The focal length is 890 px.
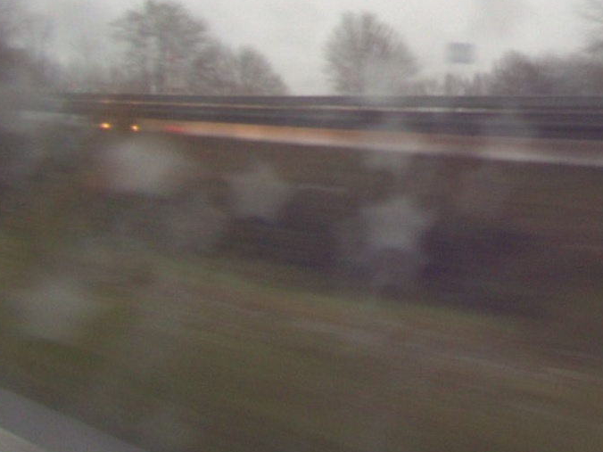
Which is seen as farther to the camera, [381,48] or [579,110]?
[381,48]

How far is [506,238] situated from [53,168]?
38.9ft

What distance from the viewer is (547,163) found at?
33.4ft

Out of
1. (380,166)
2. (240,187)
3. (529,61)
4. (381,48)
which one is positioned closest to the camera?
(380,166)

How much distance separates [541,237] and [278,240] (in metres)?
3.44

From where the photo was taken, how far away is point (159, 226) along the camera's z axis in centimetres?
1333

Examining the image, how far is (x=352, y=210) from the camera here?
35.6ft

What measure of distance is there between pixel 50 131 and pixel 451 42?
10.9 m

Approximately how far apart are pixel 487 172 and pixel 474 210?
3.40ft

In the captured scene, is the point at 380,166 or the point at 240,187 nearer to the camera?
the point at 380,166

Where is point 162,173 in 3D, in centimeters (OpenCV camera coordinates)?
(-228, -89, 1558)

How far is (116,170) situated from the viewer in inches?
649

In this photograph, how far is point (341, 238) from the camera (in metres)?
10.2

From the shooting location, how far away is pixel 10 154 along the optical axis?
61.9 ft

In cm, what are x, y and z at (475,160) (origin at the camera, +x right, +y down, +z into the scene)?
(218, -78, 1095)

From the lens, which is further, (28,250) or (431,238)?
(28,250)

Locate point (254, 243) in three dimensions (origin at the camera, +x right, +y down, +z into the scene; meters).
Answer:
(-0.53, 0.20, 11.25)

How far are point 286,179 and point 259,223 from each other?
151 cm

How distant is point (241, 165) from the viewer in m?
14.3

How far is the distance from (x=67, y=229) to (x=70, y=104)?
1013 cm

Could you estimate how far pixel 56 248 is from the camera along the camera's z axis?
1249 cm

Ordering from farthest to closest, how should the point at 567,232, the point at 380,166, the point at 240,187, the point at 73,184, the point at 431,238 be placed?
the point at 73,184, the point at 240,187, the point at 380,166, the point at 431,238, the point at 567,232

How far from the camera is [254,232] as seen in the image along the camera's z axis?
11.3 metres
